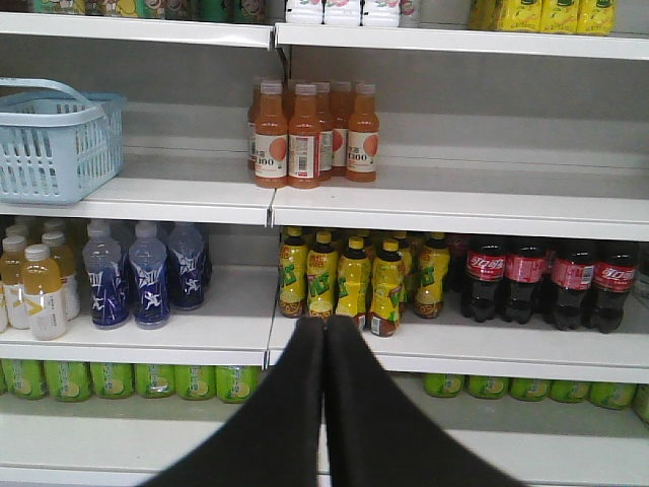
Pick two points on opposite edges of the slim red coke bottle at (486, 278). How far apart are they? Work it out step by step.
True size ≈ 7.3 cm
Edge pixels: (465, 276), (500, 280)
Size in pixels = sqrt((500 - 465)^2 + (280 - 276)^2) = 35 px
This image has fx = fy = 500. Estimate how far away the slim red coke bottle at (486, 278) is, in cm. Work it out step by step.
Distance from the camera = focal length * true size / size in pixels = 500 * 7.3 / 35 = 104.3 cm
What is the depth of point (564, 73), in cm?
112.6
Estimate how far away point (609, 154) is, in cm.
118.0
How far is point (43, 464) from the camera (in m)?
1.03
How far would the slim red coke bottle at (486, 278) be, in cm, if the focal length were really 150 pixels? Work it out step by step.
Distance from the camera = focal length * true size / size in pixels = 150 * 7.3 / 35 = 31.3 cm
